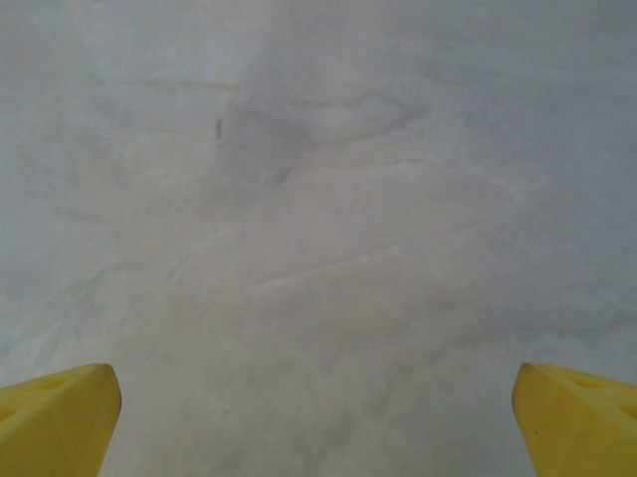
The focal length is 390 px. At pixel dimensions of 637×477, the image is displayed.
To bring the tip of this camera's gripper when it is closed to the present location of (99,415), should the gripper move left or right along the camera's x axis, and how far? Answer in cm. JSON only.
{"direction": "left", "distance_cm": 4.9}

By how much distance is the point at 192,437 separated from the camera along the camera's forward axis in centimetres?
12.4

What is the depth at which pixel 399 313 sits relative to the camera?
0.479 feet

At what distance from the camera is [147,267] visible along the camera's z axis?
15.3 cm

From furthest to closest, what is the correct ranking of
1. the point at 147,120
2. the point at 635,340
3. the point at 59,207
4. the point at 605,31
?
the point at 605,31 > the point at 147,120 > the point at 59,207 > the point at 635,340

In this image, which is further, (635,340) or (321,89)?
(321,89)

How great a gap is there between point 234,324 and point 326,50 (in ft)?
0.537

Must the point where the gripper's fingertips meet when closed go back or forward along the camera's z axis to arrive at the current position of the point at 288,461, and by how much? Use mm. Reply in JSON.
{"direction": "forward", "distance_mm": 29}

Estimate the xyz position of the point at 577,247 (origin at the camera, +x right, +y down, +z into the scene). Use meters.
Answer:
(0.111, 0.003, 0.162)

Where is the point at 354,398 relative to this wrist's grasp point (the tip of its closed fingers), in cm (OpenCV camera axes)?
(1.3, 1.8, 3.8)

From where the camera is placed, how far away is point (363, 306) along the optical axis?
147mm

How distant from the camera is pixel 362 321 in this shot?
5.68 inches

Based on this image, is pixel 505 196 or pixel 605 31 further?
pixel 605 31

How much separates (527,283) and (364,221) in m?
0.069

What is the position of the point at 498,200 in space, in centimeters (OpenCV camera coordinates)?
(8.2, -1.8, 17.3)

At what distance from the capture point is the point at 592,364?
0.139m

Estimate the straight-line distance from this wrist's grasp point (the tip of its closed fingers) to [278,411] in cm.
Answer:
4.4

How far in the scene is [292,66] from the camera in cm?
21.4

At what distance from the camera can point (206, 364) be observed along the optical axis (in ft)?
0.445

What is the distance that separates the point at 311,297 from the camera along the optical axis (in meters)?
0.148

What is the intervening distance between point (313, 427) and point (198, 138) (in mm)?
136

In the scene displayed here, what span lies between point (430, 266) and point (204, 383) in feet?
0.311

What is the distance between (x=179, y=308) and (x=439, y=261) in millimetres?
102

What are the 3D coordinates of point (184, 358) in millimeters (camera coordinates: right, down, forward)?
(-45, 42, 136)

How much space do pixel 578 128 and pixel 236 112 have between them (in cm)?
17.3

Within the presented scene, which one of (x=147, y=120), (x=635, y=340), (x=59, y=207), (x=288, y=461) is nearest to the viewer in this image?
(x=288, y=461)

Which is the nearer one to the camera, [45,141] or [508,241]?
[508,241]
